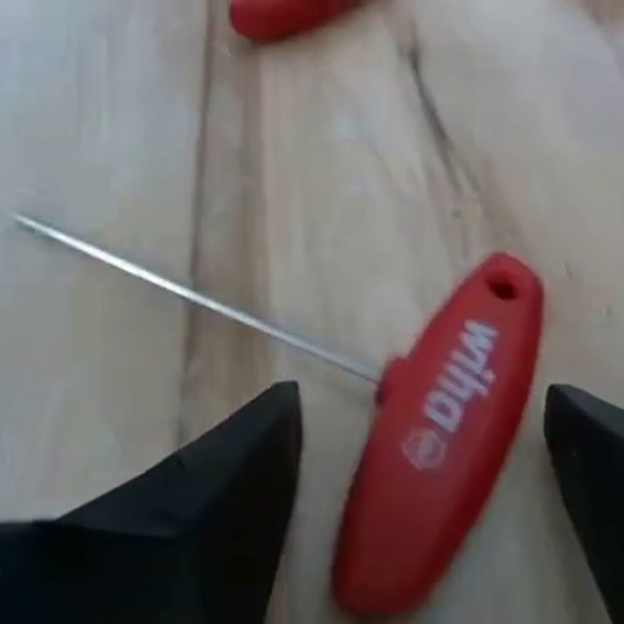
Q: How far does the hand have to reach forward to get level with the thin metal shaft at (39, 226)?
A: 3.6 centimetres.
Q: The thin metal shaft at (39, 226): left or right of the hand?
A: Left.
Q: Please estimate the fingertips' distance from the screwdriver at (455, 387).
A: 1.2 centimetres.
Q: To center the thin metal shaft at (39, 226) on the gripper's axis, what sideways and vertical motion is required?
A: Left 8.9 centimetres; up 3.0 centimetres.
